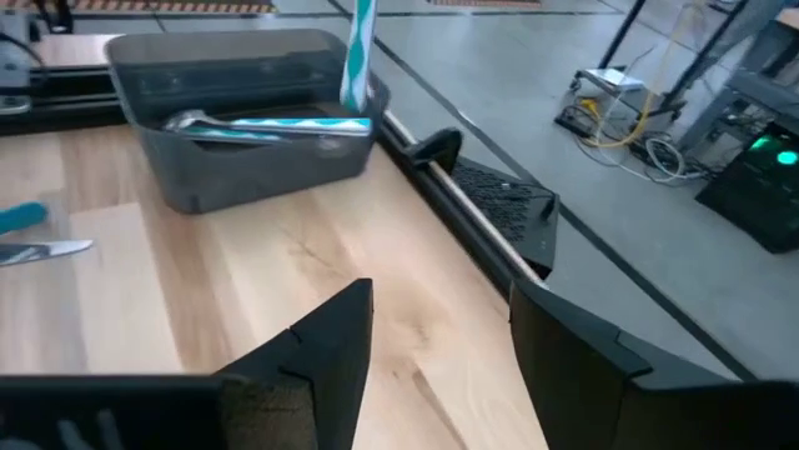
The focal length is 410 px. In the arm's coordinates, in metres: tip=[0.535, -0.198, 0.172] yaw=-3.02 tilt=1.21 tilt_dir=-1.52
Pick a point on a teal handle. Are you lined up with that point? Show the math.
Teal handle: at (26, 214)
Going straight down, the gripper lands: below the picture
Error right in the picture ≈ -0.245 m
Error up in the picture ≈ 0.136 m
Picture right, in the arm's axes = (cos(yaw), sin(yaw)) = (cos(-3.02), sin(-3.02)) = (-0.993, -0.121)
Picture up, in the arm's axes = (-sin(yaw), cos(yaw)) = (0.121, -0.993)
Move = error right × picture right + error up × picture up = -0.245 × (-0.993, -0.121) + 0.136 × (0.121, -0.993) = (0.260, -0.105) m
New position = tip + move = (0.535, -0.198) + (0.260, -0.105) = (0.795, -0.303) m
Length of the move = √(0.260² + (-0.105)²) = 0.280 m
Lined up (within 0.02 m)? 0.280 ≥ 0.02, so no
